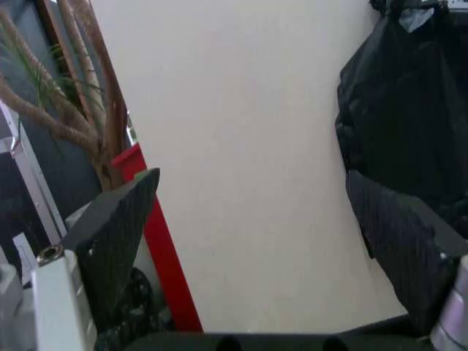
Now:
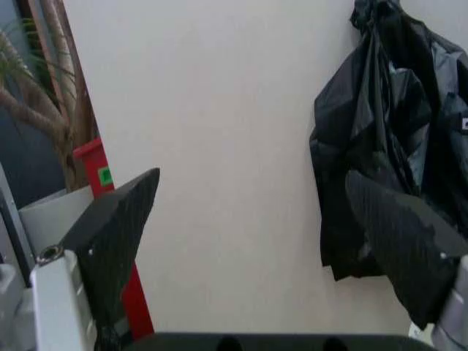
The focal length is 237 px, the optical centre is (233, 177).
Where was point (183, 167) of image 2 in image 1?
[215, 164]
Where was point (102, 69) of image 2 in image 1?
[136, 84]
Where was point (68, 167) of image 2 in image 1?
[104, 176]
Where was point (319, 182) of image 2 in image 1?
[346, 164]
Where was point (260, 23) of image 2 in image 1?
[281, 19]
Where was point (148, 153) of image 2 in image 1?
[183, 155]
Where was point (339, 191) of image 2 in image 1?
[367, 170]
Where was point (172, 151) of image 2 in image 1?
[204, 150]
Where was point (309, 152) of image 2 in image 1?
[336, 138]
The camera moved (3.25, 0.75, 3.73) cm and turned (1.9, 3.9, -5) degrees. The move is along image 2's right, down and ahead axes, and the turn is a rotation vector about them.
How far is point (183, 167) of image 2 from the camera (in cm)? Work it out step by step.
In image 1: (215, 164)
Lens distortion: small
Without the rotation = (215, 164) rotated by (-1.9, -3.9, 5) degrees = (200, 170)
Shift in x = 200 - 183 = 17 px
Pixels from centre = 200 - 233 = -33 px
Depth = (focal length · move right - pixels from centre · move ahead) / shift = (237 · 3.25 - (-33) · 3.73) / 17 = (770.25 - (-123.09)) / 17 = 893.34 / 17 = 52.5 cm
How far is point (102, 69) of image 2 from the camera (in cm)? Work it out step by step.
In image 1: (136, 84)
Lens distortion: small, but non-square pixels can throw off triangulation
Estimated depth ≈ 50.9 cm
